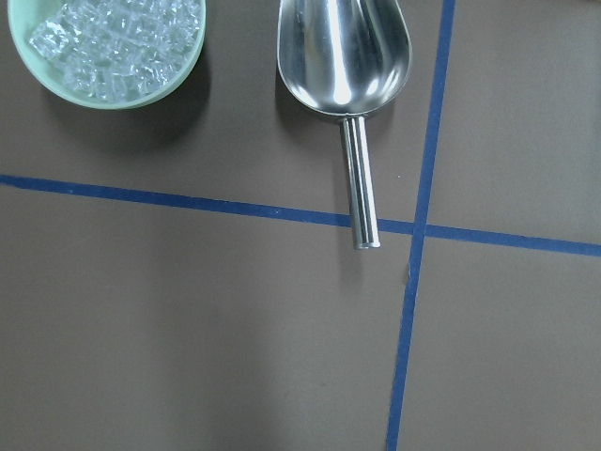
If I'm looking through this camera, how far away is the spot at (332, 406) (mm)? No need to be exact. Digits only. 365
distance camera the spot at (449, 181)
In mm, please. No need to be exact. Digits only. 359
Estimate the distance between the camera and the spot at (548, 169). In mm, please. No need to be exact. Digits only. 360
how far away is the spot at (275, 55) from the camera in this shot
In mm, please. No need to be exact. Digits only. 354
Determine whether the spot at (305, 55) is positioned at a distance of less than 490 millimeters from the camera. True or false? True
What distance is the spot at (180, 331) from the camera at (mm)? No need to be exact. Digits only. 361
